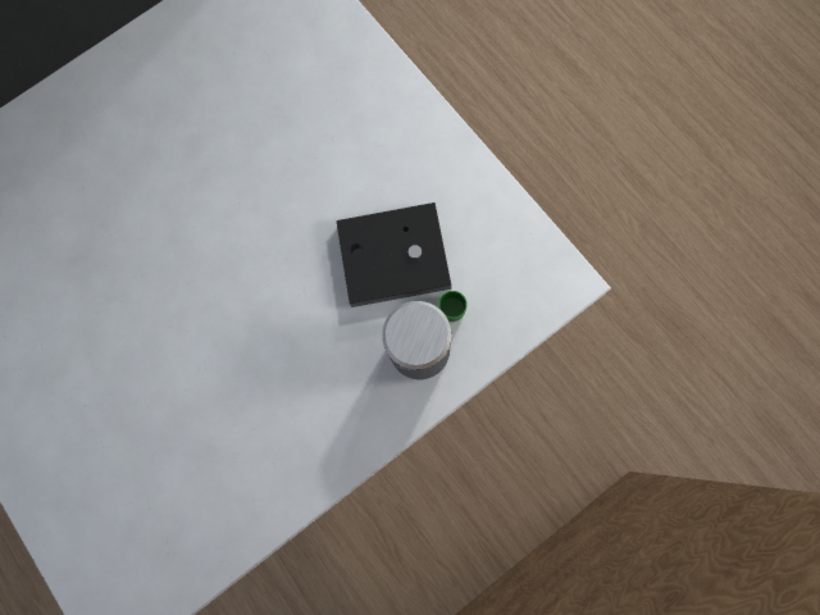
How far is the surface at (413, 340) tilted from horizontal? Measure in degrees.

0

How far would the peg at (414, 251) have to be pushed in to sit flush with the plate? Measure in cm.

0.6

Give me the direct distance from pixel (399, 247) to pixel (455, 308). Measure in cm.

10.3

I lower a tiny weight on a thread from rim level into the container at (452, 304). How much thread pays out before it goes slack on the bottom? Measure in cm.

2.7

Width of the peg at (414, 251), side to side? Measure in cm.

1.6

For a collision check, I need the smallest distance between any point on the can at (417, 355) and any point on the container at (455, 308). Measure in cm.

1.0

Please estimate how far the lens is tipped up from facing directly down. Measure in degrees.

13

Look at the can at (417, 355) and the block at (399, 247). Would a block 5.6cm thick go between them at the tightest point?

nope

